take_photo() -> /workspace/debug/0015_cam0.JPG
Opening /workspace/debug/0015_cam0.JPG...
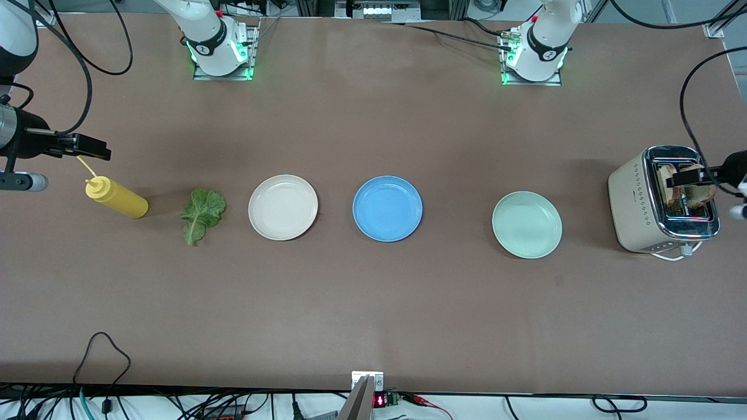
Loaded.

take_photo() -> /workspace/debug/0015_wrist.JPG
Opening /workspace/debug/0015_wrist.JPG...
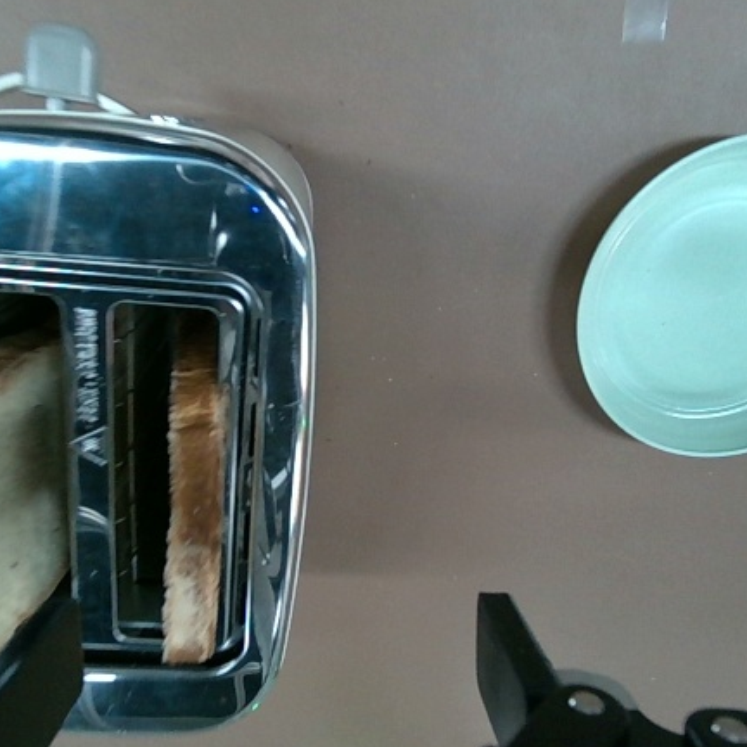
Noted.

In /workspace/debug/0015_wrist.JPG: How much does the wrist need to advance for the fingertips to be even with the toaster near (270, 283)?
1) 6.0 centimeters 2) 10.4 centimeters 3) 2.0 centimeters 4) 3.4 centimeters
1
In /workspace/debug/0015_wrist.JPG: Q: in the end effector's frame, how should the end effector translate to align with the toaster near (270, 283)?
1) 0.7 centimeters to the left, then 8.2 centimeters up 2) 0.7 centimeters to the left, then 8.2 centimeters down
1
